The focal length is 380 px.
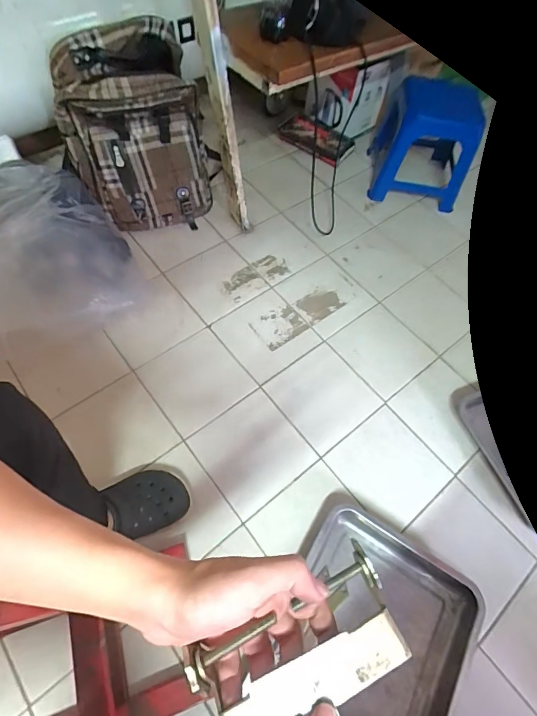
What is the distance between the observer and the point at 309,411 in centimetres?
81.8

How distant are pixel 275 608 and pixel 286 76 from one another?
0.807 metres

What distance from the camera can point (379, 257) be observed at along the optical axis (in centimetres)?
101.0

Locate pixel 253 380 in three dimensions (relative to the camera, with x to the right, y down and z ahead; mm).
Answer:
(-32, 49, 835)

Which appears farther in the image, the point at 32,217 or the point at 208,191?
the point at 208,191

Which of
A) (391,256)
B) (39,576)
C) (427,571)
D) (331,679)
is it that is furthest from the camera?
(391,256)

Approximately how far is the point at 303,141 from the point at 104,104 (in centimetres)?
62.0

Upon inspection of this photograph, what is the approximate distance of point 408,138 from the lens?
0.955m

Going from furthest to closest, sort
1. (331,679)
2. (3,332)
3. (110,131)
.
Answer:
(110,131) > (3,332) > (331,679)

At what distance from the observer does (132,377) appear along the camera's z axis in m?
0.832

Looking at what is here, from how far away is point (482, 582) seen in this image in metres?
0.667

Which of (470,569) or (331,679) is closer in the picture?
(331,679)

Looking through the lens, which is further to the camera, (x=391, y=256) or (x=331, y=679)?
(x=391, y=256)

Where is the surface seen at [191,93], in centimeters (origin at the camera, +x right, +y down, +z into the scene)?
(-16.6, -57.3, 82.7)

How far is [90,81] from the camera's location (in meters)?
0.716

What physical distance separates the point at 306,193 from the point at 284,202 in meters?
0.066

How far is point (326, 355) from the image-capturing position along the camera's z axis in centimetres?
87.6

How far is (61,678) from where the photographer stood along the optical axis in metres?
0.581

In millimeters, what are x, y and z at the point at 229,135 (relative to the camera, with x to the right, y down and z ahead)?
(-90, -508, 872)

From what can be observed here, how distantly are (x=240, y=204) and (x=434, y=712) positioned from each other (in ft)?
3.547

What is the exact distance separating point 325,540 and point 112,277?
71.5cm

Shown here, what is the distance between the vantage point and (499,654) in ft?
2.026

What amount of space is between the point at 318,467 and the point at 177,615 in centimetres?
56.4
